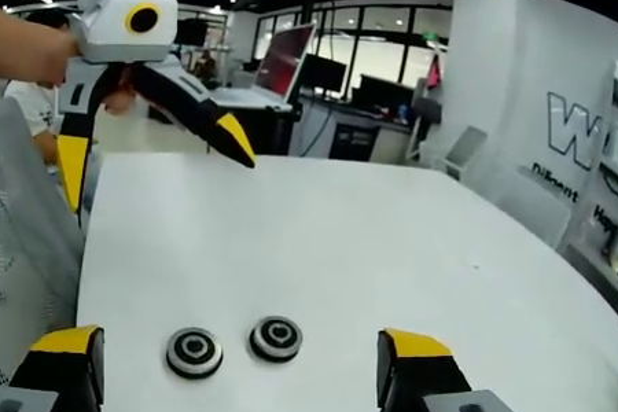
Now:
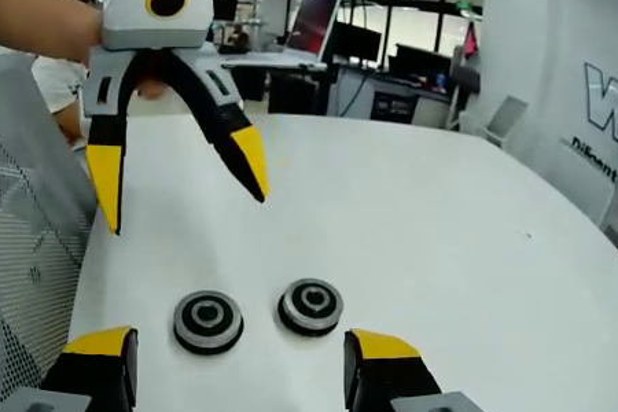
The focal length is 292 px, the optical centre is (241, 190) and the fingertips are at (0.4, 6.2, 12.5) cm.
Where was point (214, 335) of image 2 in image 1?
[200, 363]
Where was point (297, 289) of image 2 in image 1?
[265, 324]
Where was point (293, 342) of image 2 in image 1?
[263, 368]
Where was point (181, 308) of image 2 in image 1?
[173, 341]
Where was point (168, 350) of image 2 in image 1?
[162, 375]
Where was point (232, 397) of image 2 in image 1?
out of view
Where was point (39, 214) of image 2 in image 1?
[13, 238]
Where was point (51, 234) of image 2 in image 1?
[24, 257]
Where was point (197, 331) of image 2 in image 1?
[186, 360]
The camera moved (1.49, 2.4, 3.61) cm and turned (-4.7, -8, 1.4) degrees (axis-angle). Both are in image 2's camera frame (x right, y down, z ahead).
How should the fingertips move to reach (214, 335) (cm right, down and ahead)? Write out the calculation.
Same point in image 1: (200, 363)
Lens distortion: too large to triangulate
Depth by eye ≈ 15.3 cm
Right of the camera ≈ -1.5 cm
Down from the camera ≈ 8.4 cm
From the fingertips = (right, down, depth) − fingertips = (-1.5, 8.4, 15.3) − (0.4, 6.2, 12.5) = (-1.9, 2.2, 2.8) cm
Is that point where the fingertips would close? no
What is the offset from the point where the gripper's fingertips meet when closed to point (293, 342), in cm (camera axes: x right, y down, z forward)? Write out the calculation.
Same point in image 1: (263, 368)
Lens distortion: too large to triangulate
Depth by eye ≈ 17.0 cm
Right of the camera ≈ 3.4 cm
Down from the camera ≈ 9.9 cm
From the fingertips = (right, down, depth) − fingertips = (3.4, 9.9, 17.0) − (0.4, 6.2, 12.5) = (3.0, 3.7, 4.5) cm
Is that point where the fingertips would close? no
